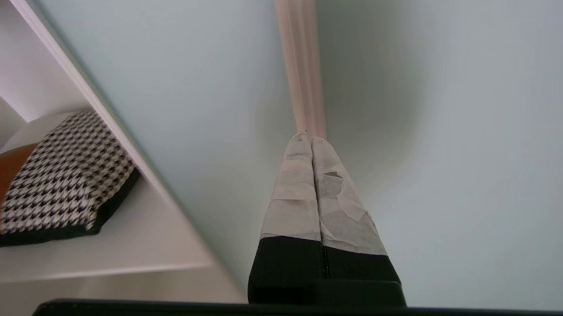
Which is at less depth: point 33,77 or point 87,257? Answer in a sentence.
Comparing point 33,77 and point 87,257, the smaller distance from the camera belongs to point 87,257.
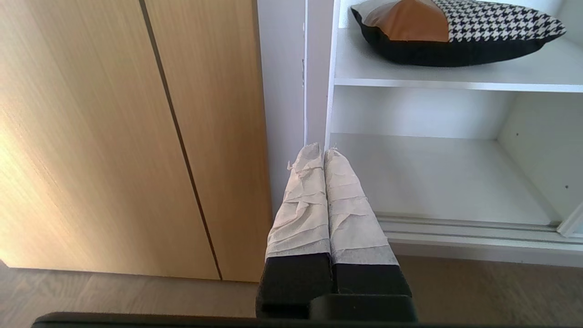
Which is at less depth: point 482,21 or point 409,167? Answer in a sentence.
Comparing point 482,21 and point 409,167, the smaller distance from the camera belongs to point 482,21.
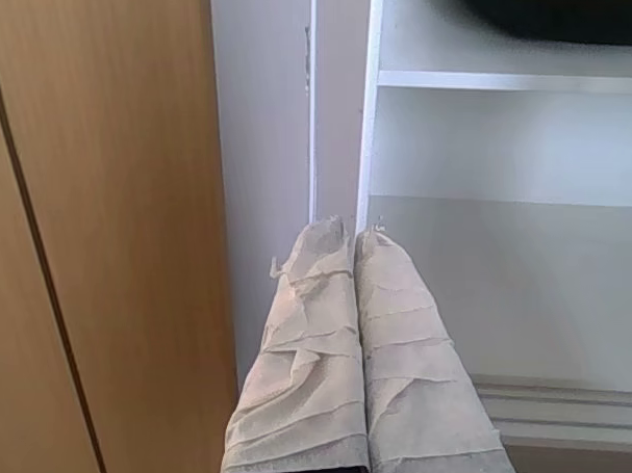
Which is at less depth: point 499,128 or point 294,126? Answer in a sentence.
Comparing point 499,128 and point 294,126, the smaller distance from the camera belongs to point 294,126.
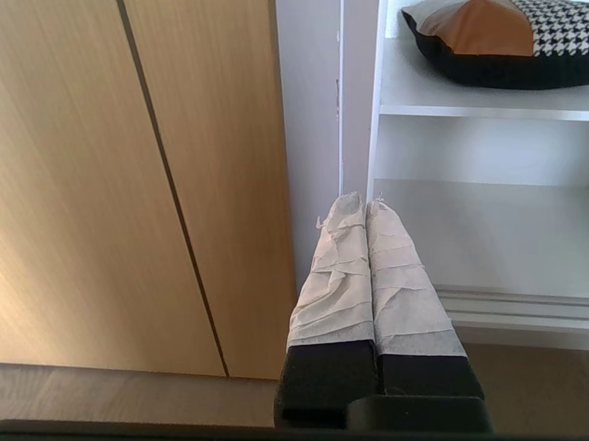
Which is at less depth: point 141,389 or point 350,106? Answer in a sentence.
Comparing point 141,389 and point 350,106, the smaller distance from the camera belongs to point 350,106.
